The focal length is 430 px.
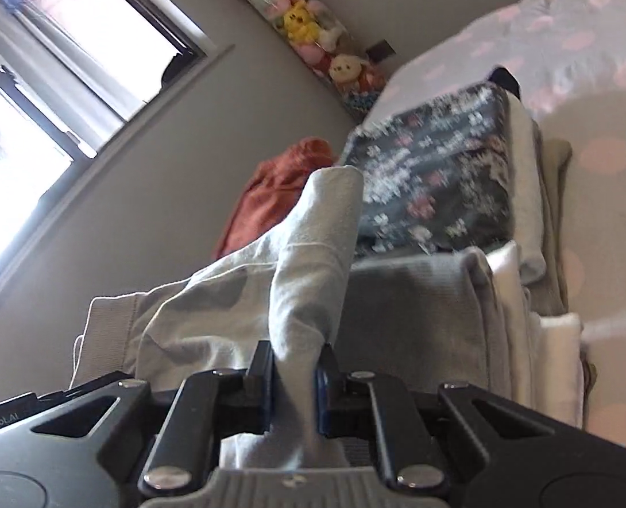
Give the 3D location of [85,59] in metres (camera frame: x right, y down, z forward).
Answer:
(-1.478, -1.276, 2.324)

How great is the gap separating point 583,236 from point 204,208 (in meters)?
1.384

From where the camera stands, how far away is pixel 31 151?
134.0cm

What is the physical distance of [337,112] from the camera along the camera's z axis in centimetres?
209.4

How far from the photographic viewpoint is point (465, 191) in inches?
13.65

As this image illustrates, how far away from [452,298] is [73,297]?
1.304 metres

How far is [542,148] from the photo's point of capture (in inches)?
17.28

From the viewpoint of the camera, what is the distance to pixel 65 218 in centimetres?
123.3

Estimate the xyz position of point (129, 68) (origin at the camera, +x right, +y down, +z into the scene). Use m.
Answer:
(-1.214, -1.242, 2.495)

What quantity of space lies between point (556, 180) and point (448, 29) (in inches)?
63.75

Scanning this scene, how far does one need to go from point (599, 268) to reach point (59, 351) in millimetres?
1364

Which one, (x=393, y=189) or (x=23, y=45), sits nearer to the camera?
(x=393, y=189)

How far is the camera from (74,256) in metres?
1.237

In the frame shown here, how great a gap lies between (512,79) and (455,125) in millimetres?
191

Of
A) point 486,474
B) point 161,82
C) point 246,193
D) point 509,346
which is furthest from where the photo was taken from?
point 161,82

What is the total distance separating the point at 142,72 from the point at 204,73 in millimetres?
1209

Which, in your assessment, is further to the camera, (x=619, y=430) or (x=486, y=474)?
(x=619, y=430)

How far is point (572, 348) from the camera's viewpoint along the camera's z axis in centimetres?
26.9

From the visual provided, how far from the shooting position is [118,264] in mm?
1332

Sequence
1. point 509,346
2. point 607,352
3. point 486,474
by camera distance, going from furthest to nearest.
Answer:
point 607,352 → point 509,346 → point 486,474

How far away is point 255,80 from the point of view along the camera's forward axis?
1.793m

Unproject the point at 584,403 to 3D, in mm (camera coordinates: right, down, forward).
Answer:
(214, 117, 274)
